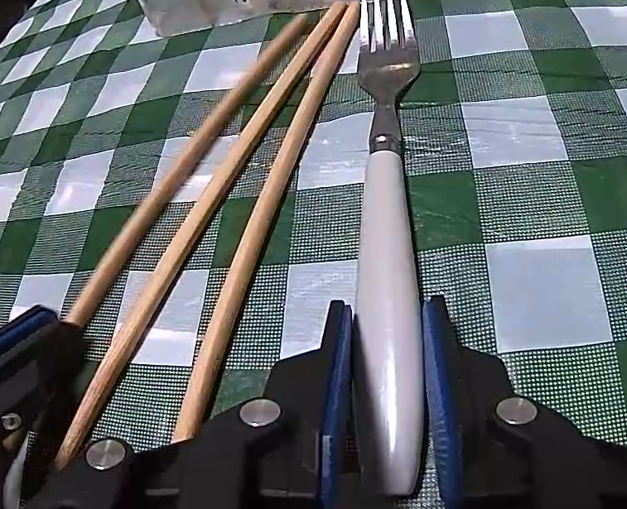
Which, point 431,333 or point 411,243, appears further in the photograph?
point 411,243

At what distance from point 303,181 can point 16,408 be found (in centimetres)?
11.6

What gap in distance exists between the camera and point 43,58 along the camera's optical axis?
0.289 m

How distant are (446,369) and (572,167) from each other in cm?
8.8

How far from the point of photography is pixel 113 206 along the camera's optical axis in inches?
7.34

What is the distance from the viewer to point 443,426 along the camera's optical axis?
0.264 ft

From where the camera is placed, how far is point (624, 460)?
0.065 m

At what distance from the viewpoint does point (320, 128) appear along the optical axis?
0.179 metres

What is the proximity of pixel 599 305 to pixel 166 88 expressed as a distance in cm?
19.6

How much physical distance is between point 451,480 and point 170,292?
0.112 m

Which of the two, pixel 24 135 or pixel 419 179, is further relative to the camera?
pixel 24 135

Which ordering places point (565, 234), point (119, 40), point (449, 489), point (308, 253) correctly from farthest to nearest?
1. point (119, 40)
2. point (308, 253)
3. point (565, 234)
4. point (449, 489)

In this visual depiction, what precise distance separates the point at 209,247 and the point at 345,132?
0.062 metres

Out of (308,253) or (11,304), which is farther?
(11,304)

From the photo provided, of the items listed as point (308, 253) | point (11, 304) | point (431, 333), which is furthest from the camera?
point (11, 304)

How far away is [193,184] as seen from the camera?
0.592ft

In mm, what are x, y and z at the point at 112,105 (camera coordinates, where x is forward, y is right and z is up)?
(225, -99, 68)

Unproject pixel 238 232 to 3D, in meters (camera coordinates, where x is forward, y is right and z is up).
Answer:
(0.164, -0.024, 0.007)

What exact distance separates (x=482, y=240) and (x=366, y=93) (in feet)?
0.252

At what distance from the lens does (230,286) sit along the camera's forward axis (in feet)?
0.489

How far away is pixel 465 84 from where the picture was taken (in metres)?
0.172

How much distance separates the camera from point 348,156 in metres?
0.169

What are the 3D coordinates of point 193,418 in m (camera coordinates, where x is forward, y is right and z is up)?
(0.131, -0.033, -0.045)
